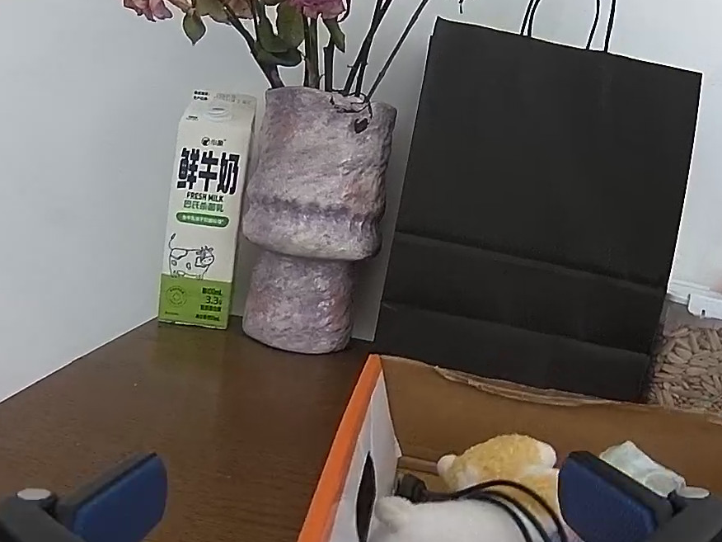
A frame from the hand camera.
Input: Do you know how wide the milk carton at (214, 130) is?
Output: 72 mm
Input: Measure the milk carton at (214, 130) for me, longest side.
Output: 234 mm
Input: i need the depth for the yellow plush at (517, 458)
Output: 304 mm
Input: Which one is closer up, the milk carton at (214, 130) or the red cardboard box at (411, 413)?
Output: The red cardboard box
